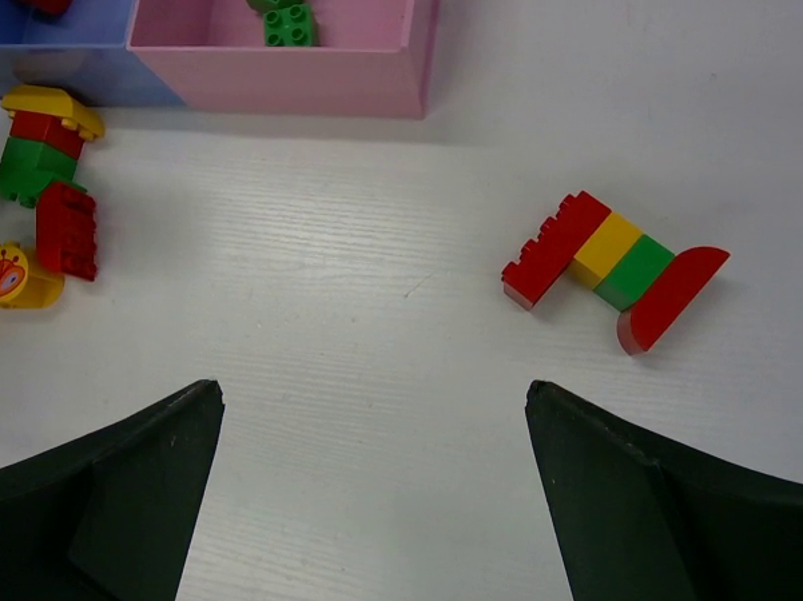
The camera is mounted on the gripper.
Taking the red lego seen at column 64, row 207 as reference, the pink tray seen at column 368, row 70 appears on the right side in the photo.
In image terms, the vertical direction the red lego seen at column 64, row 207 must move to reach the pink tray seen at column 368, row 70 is up.
